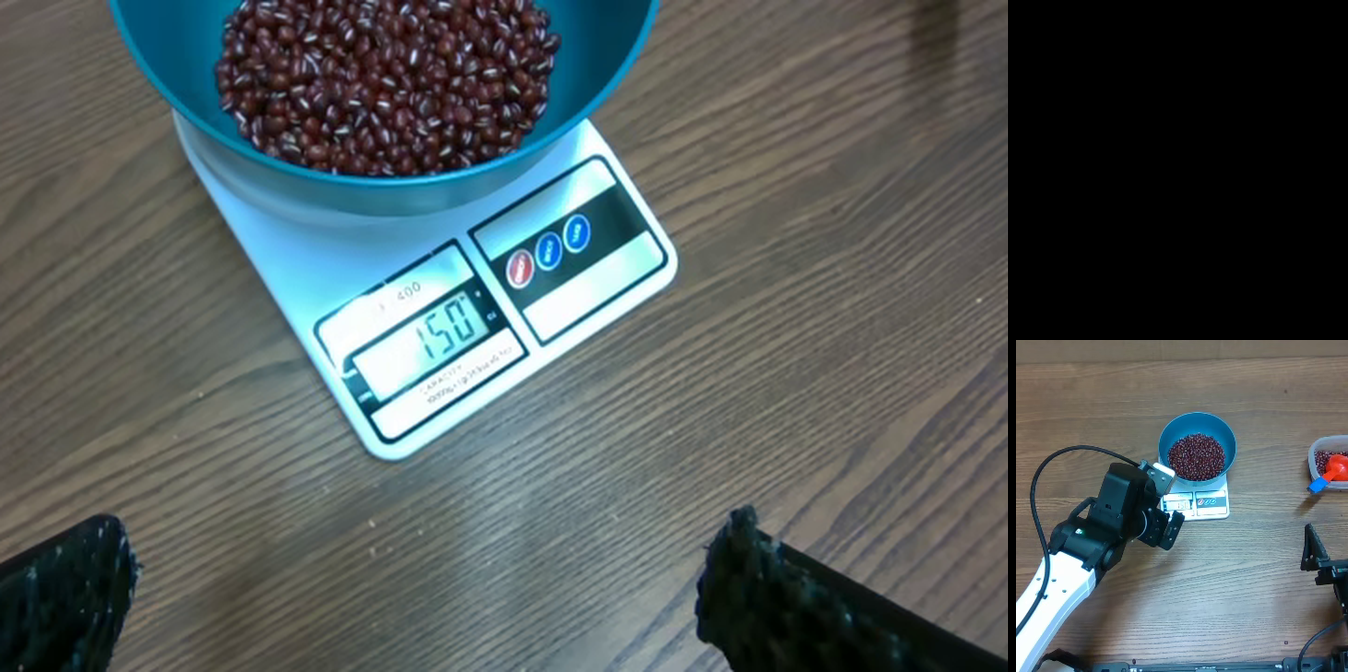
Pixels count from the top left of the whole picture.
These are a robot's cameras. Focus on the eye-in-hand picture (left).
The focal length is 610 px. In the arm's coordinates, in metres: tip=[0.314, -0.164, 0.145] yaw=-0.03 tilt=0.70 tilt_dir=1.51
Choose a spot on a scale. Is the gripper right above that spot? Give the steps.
Scale: pixel (437, 336)
Where the gripper would land: (415, 513)
Gap right in the picture ≈ 0.007 m
Gap up in the picture ≈ 0.067 m
Picture right, in the arm's axes = (cos(yaw), sin(yaw)) = (cos(-0.03), sin(-0.03)) = (1.000, -0.030)
Picture up, in the arm's axes = (-sin(yaw), cos(yaw)) = (0.030, 1.000)
Move = gap right * picture right + gap up * picture up = 0.007 * (1.000, -0.030) + 0.067 * (0.030, 1.000) = (0.009, 0.067) m
Target = tip + move = (0.314, -0.164) + (0.009, 0.067) = (0.323, -0.097) m
Length of the move = sqrt(0.009^2 + 0.067^2) = 0.068 m
Lined up (within 0.02 m)? 0.068 >= 0.02, so no
